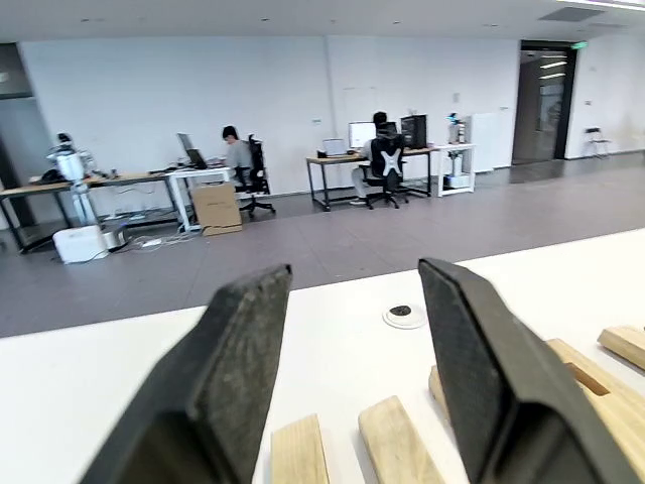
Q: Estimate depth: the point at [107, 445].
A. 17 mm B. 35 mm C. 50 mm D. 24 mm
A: C
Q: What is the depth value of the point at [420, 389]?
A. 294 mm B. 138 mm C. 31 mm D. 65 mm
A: A
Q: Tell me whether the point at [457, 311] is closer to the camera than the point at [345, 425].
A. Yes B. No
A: A
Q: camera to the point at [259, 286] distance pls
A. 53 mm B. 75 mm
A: B
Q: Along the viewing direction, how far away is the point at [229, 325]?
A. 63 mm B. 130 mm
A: A
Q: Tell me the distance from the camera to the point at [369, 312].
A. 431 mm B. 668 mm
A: A
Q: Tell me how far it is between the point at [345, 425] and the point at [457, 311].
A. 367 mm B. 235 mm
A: B
